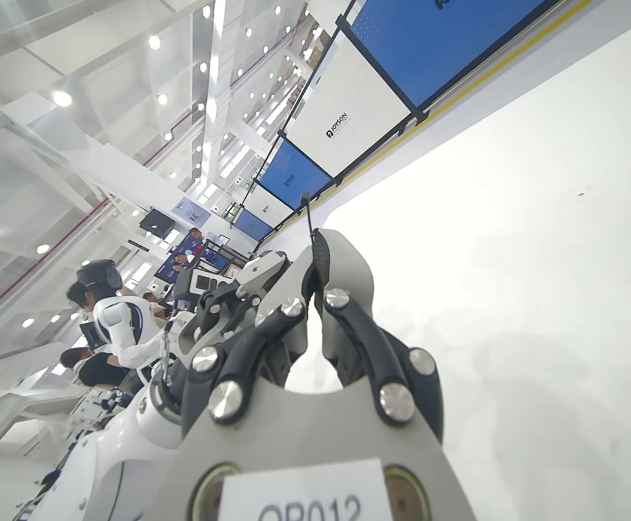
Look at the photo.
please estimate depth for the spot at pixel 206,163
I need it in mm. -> 6829 mm
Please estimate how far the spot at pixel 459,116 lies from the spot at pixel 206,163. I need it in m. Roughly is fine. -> 7.12 m
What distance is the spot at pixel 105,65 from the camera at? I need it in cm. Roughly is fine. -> 435 cm
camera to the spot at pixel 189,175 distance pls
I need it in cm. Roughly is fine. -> 696 cm
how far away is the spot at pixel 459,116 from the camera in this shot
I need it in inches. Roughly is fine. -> 62 in
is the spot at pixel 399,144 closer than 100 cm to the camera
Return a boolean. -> false
